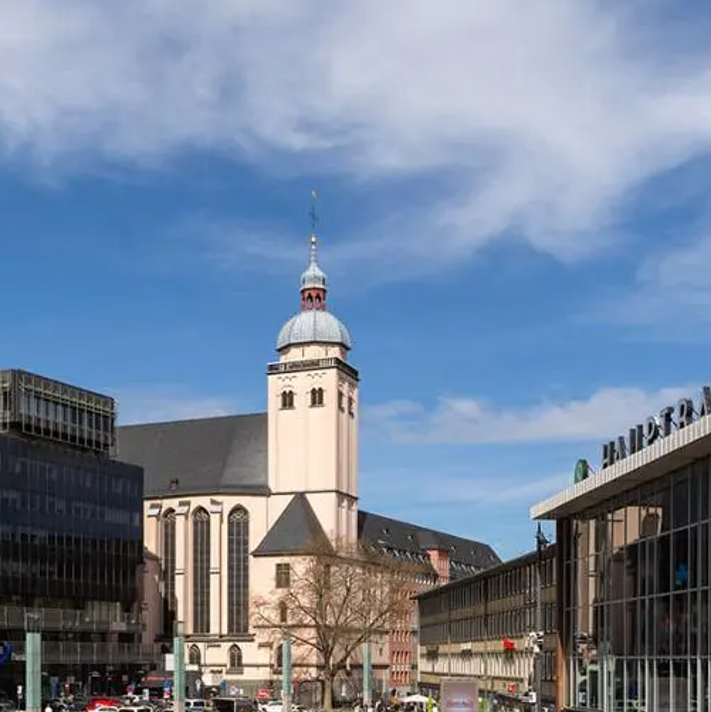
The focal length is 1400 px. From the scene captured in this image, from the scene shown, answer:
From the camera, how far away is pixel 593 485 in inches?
2047

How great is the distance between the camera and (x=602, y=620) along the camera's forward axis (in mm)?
54539

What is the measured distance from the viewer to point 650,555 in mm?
48575

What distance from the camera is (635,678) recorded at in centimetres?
5007

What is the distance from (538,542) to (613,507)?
45.6 ft

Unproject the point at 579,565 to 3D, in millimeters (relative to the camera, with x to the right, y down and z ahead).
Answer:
(9459, 8838, 58874)

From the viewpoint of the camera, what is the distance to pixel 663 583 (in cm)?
4700

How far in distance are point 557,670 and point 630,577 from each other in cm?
1146

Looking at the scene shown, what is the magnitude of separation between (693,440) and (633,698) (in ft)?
44.2

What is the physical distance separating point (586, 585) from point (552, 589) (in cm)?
1034

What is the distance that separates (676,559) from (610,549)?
814 centimetres

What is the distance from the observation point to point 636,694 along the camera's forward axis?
49.8m

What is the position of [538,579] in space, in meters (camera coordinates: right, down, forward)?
(9.37, 11.45, 71.32)

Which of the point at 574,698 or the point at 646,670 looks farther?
the point at 574,698

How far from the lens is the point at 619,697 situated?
5185cm

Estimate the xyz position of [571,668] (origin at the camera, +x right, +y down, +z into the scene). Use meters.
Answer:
(9.21, 13.36, 59.31)

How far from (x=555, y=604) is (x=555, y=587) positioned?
957 mm

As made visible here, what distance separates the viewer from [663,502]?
4746 cm

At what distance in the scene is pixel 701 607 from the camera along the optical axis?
43.2 metres
